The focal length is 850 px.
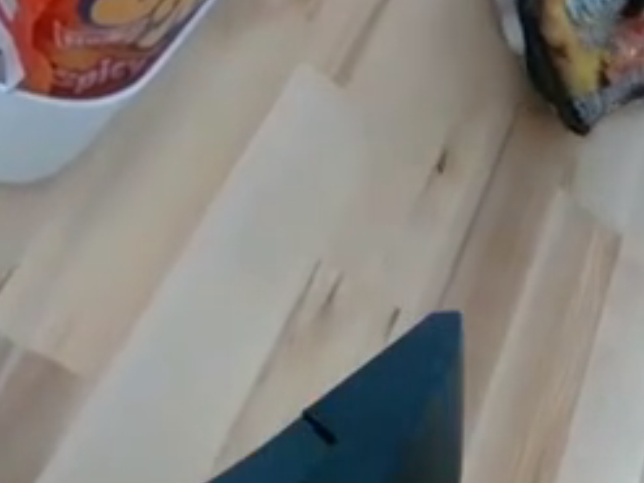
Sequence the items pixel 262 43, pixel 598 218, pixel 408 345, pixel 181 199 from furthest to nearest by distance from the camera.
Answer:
pixel 598 218 → pixel 262 43 → pixel 181 199 → pixel 408 345

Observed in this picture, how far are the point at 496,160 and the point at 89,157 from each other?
176 millimetres

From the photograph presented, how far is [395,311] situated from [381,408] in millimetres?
259

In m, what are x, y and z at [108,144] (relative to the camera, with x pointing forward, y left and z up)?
(0.308, 0.071, 0.034)

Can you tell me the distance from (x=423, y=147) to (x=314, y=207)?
2.50 inches

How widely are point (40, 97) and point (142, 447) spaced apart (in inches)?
4.69

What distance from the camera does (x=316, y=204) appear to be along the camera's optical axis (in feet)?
1.100

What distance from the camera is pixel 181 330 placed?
0.299m

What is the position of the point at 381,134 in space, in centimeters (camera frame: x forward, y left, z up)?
(35.9, -2.6, 4.5)

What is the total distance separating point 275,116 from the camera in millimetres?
339

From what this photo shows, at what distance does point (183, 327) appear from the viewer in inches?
11.80

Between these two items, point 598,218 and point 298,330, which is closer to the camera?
point 298,330

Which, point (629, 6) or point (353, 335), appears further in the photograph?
point (629, 6)

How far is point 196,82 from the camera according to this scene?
1.082 feet

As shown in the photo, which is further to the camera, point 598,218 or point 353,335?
point 598,218

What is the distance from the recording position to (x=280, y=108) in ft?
1.121

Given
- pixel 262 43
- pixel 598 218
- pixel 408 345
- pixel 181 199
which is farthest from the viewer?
pixel 598 218

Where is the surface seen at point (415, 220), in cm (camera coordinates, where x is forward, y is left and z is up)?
(35.3, -4.0, 0.9)

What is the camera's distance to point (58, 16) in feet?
0.634

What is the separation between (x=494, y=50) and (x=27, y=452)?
0.265m

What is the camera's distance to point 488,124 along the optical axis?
388 mm

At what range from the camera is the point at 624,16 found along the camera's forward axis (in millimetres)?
388
